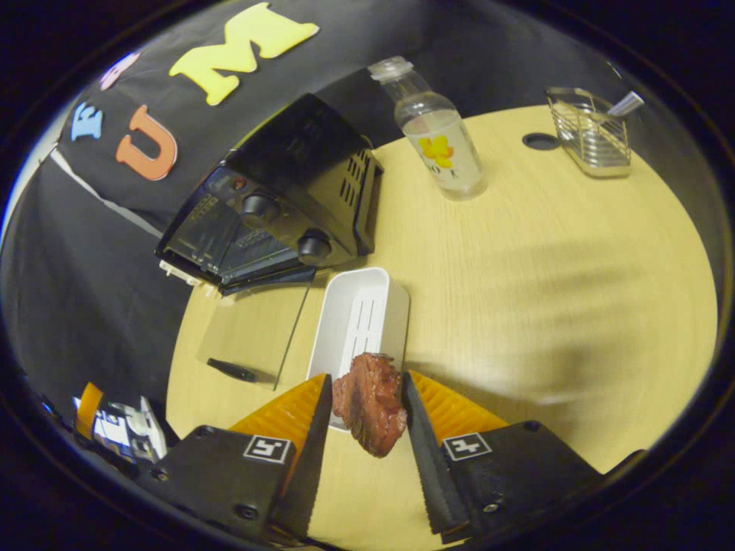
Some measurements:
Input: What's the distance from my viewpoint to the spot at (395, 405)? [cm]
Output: 10.3
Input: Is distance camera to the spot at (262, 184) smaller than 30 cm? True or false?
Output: true
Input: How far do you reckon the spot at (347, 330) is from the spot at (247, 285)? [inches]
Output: 9.5
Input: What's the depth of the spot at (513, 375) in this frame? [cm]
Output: 14.8
